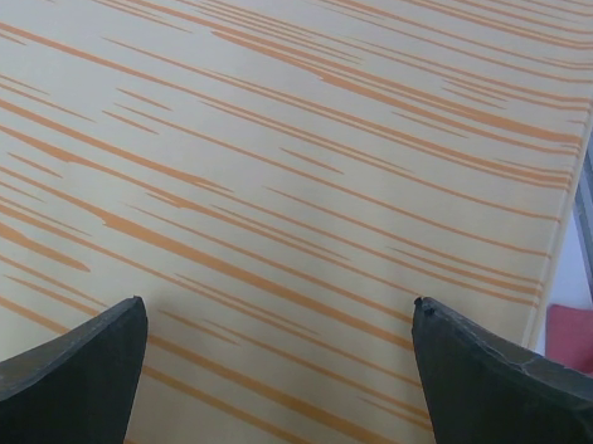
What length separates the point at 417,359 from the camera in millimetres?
143

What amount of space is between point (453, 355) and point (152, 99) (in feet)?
0.469

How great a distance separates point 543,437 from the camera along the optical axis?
0.246 ft

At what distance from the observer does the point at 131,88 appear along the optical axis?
0.192 meters

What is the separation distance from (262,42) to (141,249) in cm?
9.7

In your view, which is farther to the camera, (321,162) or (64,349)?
(321,162)

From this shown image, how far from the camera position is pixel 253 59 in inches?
7.82

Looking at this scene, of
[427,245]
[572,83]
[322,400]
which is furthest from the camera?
[572,83]

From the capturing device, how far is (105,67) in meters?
0.194

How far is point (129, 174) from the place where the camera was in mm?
178

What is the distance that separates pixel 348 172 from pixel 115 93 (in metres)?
0.095

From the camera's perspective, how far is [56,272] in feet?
0.535

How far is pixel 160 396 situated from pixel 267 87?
0.393 ft

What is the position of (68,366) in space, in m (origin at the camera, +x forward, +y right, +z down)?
(0.092, -0.044, 0.028)

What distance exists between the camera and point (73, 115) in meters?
0.186

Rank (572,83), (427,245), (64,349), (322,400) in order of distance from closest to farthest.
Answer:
(64,349) → (322,400) → (427,245) → (572,83)

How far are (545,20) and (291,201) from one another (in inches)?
5.11

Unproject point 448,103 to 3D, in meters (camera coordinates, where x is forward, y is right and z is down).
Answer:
(0.191, 0.058, -0.045)

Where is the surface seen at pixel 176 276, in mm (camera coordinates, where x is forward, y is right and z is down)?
(163, -40, 18)

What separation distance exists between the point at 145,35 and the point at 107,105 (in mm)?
34

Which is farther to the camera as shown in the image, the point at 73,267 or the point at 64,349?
the point at 73,267

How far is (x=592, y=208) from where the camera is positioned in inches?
21.83
